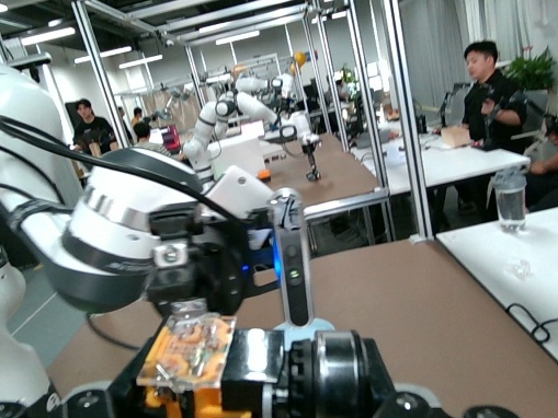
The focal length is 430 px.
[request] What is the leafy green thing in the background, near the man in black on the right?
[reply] A plant
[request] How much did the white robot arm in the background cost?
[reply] Can't tell from the photo
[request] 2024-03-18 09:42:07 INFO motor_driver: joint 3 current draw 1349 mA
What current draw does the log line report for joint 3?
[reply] The log line reports a current draw of 1349 mA for joint 3.
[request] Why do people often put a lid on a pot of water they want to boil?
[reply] A lid keeps heat and steam in, so the water boils sooner.
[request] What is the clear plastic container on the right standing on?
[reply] The clear container is standing on a white table.
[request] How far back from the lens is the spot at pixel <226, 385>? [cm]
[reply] 12 cm, roughly.
